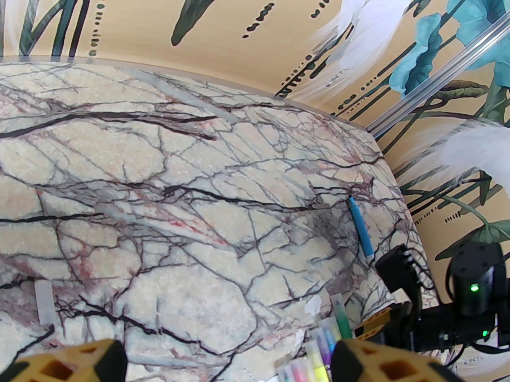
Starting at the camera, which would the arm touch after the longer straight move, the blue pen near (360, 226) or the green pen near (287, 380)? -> the blue pen
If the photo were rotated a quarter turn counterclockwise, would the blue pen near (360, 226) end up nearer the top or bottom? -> top
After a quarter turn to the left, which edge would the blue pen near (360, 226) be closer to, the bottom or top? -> top
